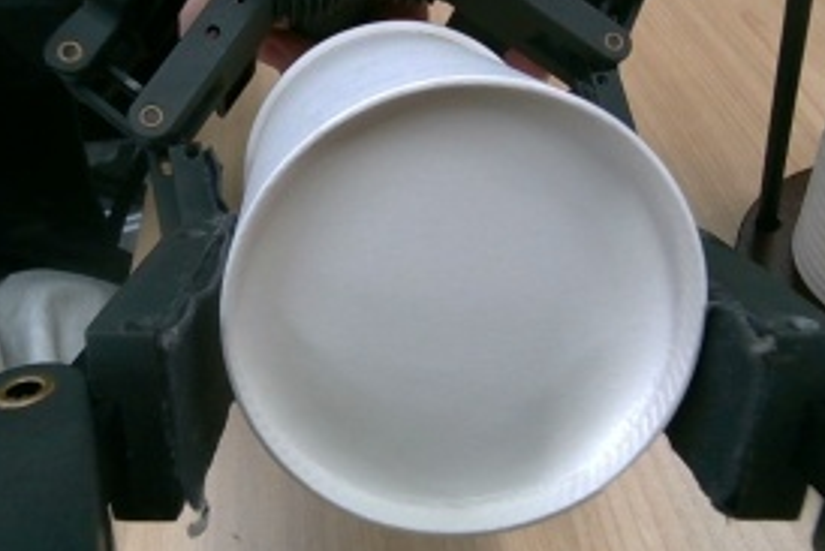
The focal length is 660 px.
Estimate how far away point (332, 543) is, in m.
0.220
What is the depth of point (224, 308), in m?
0.072
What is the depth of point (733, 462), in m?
0.072
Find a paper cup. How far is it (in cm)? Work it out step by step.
Location: (465, 296)
Endpoints: (338, 502), (559, 91)
Span in pixels = √((559 - 338)² + (502 - 91)²) = 467 px
Real span ≈ 5.2 cm
Distance = focal length × real span / span in pixels = 660 × 5.2 / 467 = 7.3 cm
